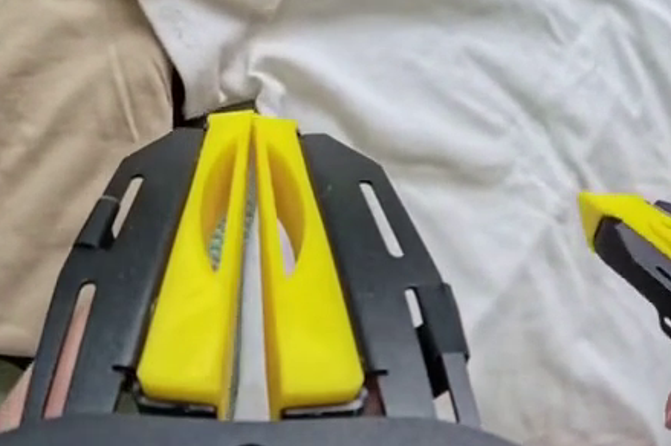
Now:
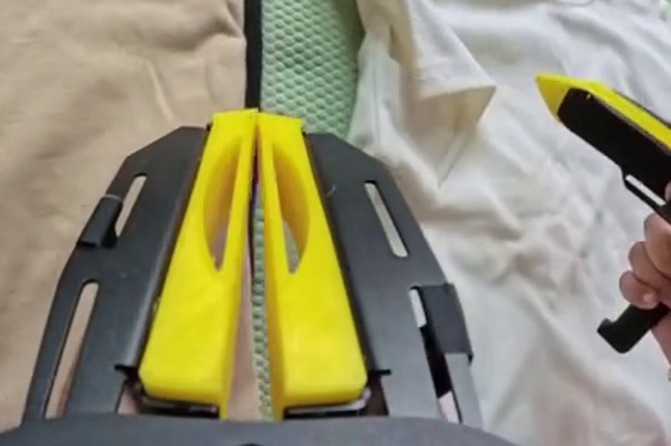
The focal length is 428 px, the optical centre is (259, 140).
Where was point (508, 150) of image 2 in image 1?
[471, 101]
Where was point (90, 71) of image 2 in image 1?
[56, 14]
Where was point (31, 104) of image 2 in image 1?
[10, 38]
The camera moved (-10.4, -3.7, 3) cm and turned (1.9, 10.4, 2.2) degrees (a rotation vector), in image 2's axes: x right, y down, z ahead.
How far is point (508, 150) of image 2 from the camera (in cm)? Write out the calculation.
In image 1: (471, 101)
Lens distortion: too large to triangulate
Depth by eye ~ 34.6 cm
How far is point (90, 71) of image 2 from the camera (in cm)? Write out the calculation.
In image 1: (56, 14)
Lens distortion: too large to triangulate
Depth by eye ~ 22.0 cm
